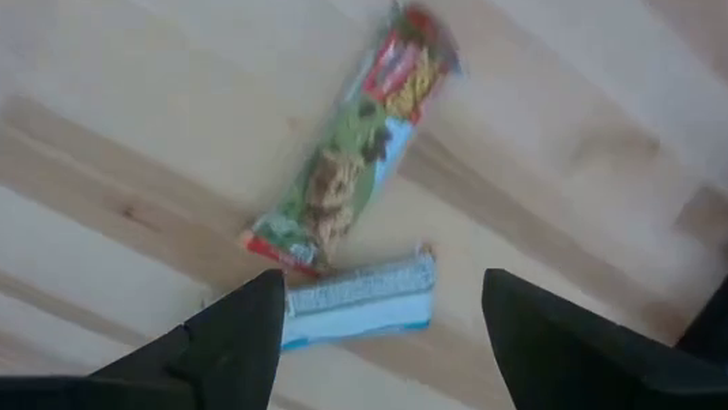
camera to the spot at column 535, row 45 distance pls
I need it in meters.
Maybe 0.213 m.
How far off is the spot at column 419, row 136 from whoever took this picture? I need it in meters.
It's roughly 0.211 m from the lens.
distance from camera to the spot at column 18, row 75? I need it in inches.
6.5 in, roughly.
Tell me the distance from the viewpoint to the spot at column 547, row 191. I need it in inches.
It's roughly 9.2 in from the lens.
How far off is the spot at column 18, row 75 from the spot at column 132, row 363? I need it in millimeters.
About 165 mm apart.
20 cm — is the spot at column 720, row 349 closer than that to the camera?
no
